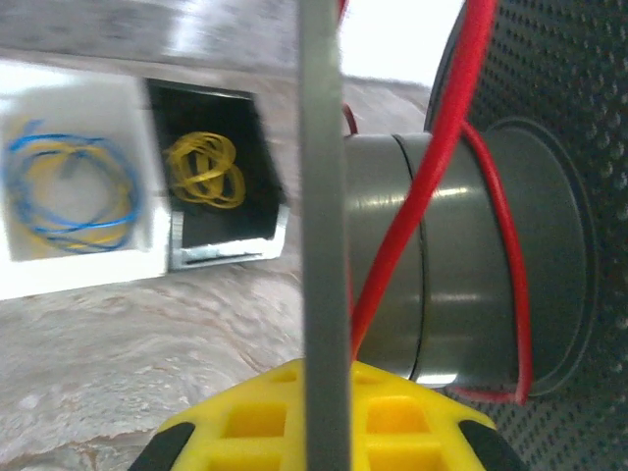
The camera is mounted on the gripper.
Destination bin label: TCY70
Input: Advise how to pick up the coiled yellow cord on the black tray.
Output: Pinch several loops of the coil together and lift gently so it doesn't tangle.
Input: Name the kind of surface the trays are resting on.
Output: A marbled, brownish-grey surface
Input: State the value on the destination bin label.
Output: TCY70
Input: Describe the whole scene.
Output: A grey cylinder with a red cable looped around it sits on the right, beside a dark, textured surface. On the left, a white tray holds blue and yellow cords, and a black tray holds a coiled yellow cord. A grey bar and a yellow gripper part are in the foreground, above a marbled surface.
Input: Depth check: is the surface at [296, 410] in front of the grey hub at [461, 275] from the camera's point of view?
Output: Yes
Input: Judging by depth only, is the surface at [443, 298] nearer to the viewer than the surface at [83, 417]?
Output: Yes
